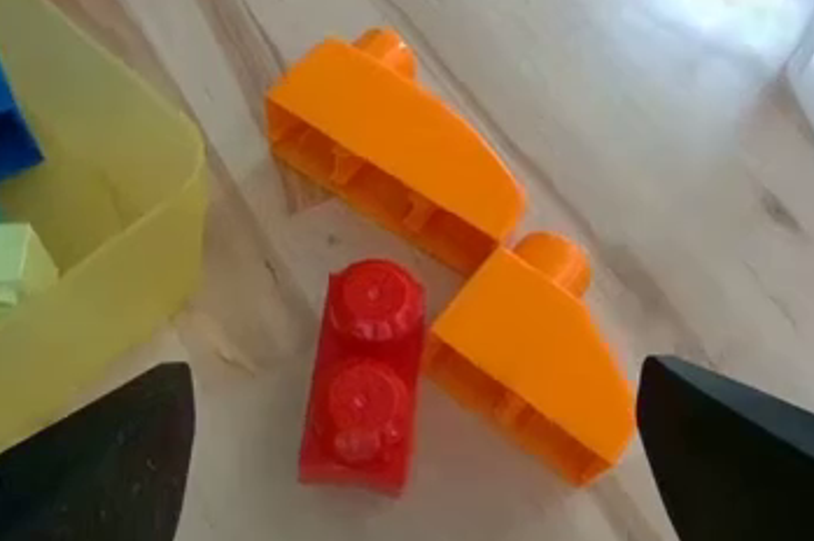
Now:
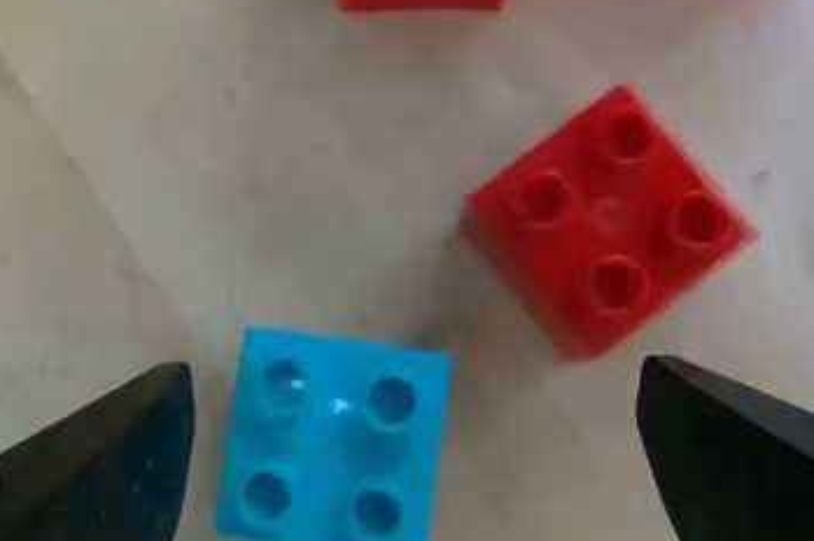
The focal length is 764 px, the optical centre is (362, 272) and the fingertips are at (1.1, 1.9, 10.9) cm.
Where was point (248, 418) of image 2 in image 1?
out of view
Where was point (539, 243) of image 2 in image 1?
out of view
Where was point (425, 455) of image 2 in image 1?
out of view
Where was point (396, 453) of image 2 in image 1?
out of view
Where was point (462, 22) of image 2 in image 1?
[375, 499]
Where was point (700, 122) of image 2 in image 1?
out of view
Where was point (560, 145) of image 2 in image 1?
out of view
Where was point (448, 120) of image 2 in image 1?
out of view
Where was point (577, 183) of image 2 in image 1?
out of view
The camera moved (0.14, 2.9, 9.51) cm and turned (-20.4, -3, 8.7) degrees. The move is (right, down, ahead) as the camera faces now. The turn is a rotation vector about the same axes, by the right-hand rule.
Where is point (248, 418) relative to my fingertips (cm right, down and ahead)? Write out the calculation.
Same point in image 1: out of view, so can't triangulate
Depth ~ 11.1 cm
Right of the camera = (x - centre x) * depth / focal length = (248 - 362) * 11.1 / 764 = -1.7 cm
Down from the camera = (y - centre y) * depth / focal length = (418 - 272) * 11.1 / 764 = 2.1 cm
From the fingertips = (right, down, depth) - fingertips = (-1.7, 2.1, 11.1) - (1.1, 1.9, 10.9) = (-2.8, 0.2, 0.2) cm
If I closed now, would that point be between the fingertips? maybe
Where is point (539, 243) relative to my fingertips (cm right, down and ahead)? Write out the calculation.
Same point in image 1: out of view, so can't triangulate
Depth ~ 11.5 cm
Right of the camera = (x - centre x) * depth / focal length = (539 - 362) * 11.5 / 764 = 2.7 cm
Down from the camera = (y - centre y) * depth / focal length = (243 - 272) * 11.5 / 764 = -0.4 cm
From the fingertips = (right, down, depth) - fingertips = (2.7, -0.4, 11.5) - (1.1, 1.9, 10.9) = (1.6, -2.3, 0.6) cm
If I closed now, would that point be between the fingertips? no
